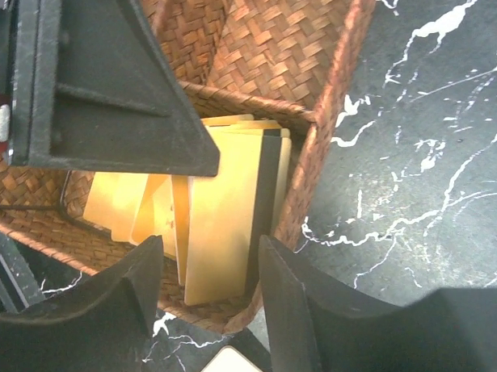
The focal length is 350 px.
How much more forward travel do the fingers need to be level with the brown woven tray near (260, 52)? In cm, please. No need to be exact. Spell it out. Fifteen centimetres
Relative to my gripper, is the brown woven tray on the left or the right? Right
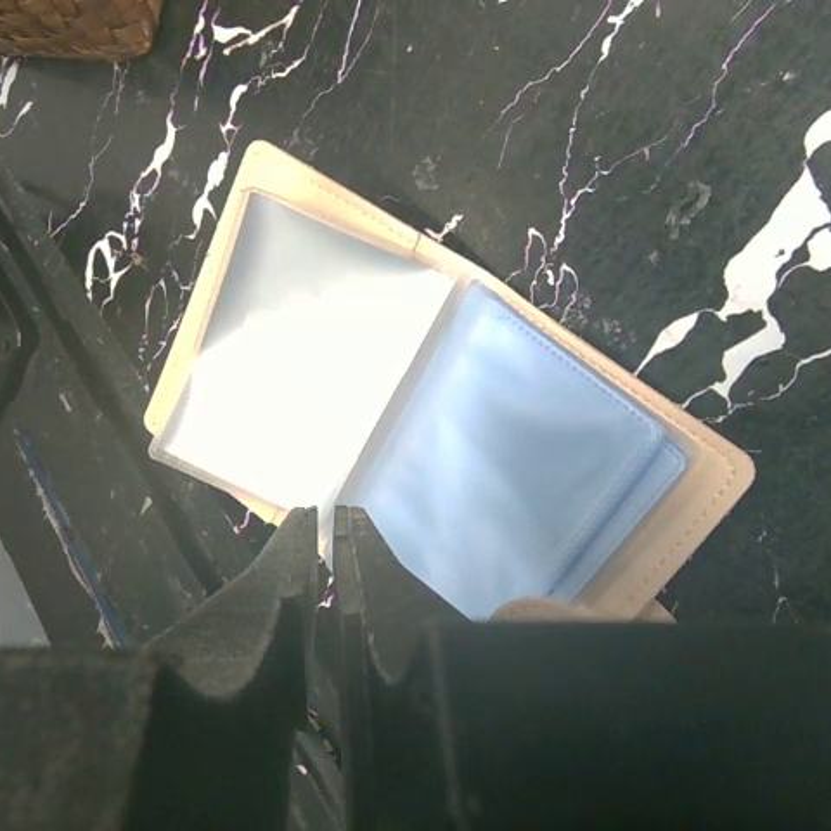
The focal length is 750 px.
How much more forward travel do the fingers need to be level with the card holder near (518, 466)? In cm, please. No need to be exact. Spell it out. Three centimetres
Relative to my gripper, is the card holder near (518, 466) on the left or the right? Right
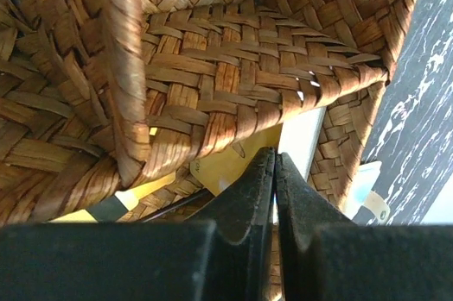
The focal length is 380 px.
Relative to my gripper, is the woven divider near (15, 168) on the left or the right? Left
